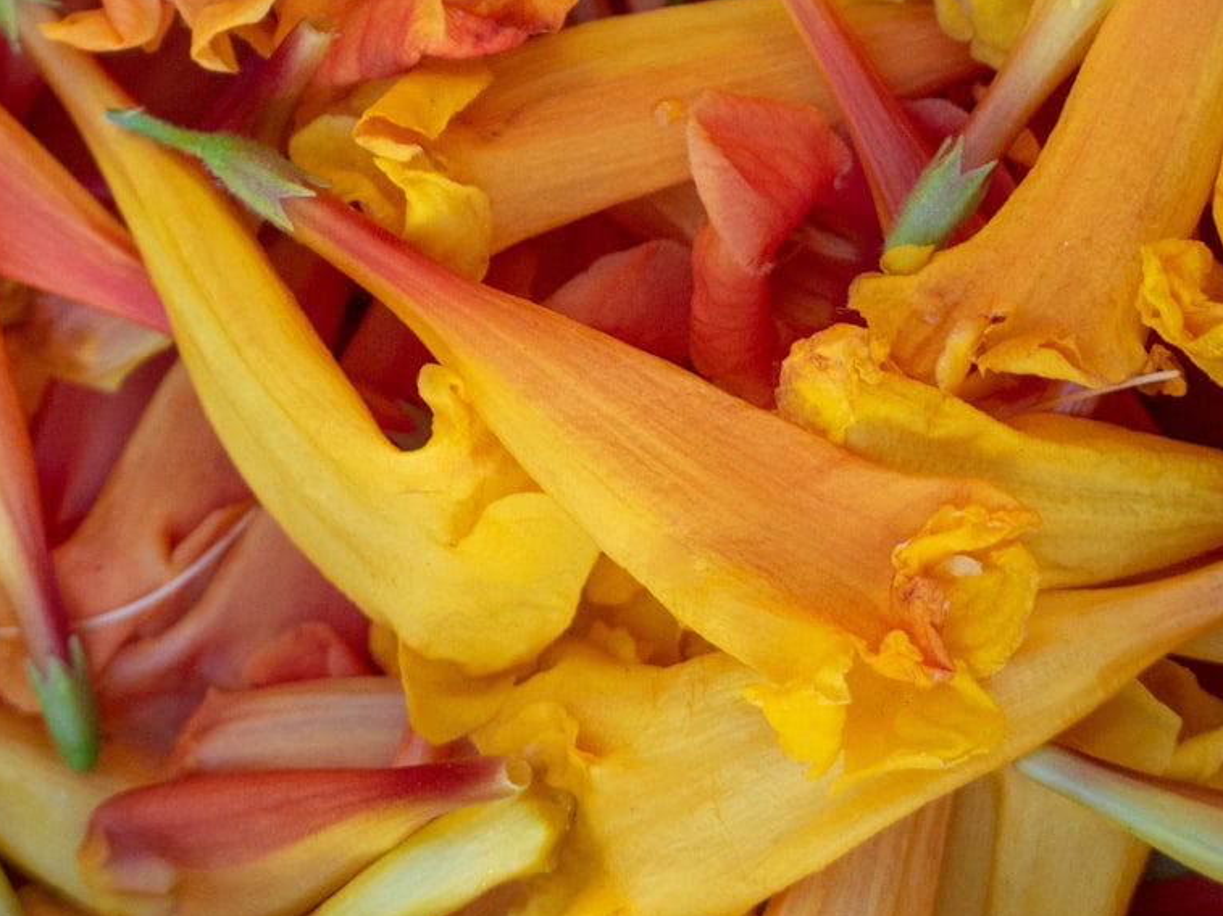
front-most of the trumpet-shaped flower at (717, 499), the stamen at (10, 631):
the trumpet-shaped flower
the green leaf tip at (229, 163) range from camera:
5.9 inches
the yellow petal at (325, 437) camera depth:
5.9 inches
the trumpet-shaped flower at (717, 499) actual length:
2.3 inches
